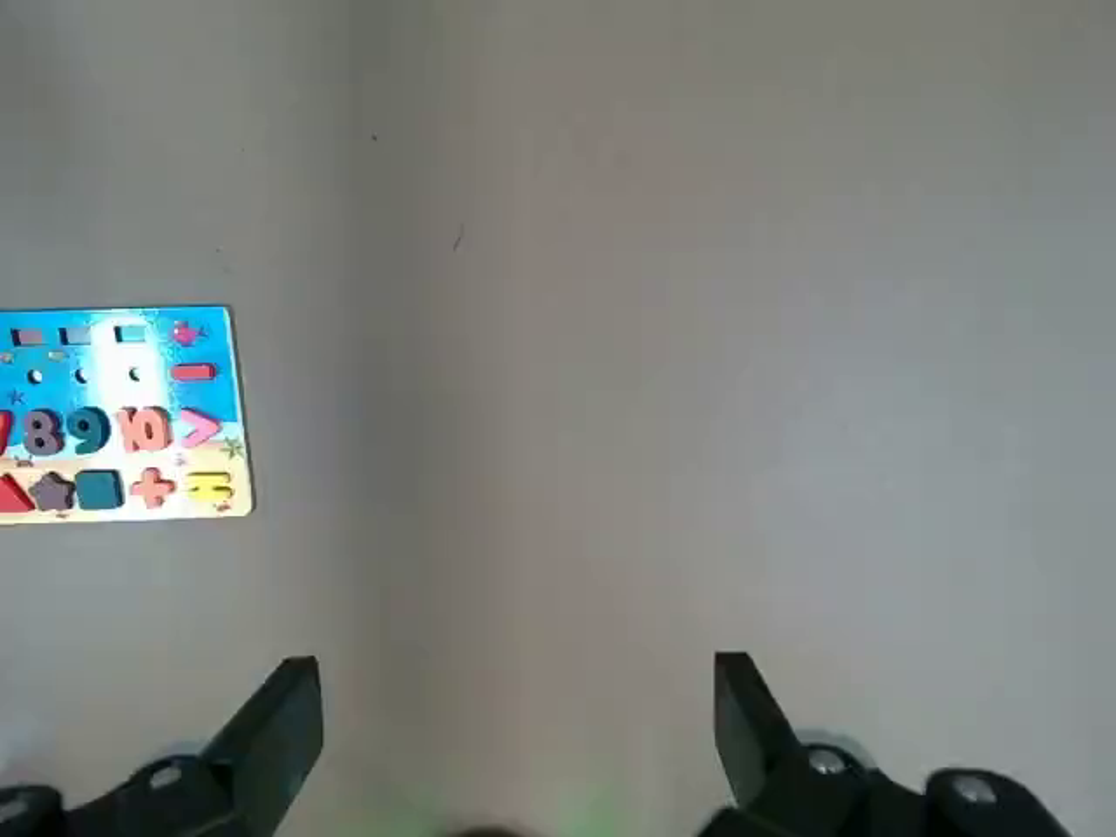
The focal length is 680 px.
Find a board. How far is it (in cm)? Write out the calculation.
Position in the image: (122, 417)
Edge pixels: (121, 309), (126, 520)
Size in the image = √((126 − 121)² + (520 − 309)²) = 211 px
Actual size ≈ 17.9 cm
Depth = focal length × actual size ÷ size in the image = 680 × 17.9 ÷ 211 = 57.7 cm
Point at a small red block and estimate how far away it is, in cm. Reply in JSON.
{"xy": [13, 497], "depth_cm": 56.8}
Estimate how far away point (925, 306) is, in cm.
55.1
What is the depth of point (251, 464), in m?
0.571
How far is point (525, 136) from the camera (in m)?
0.524
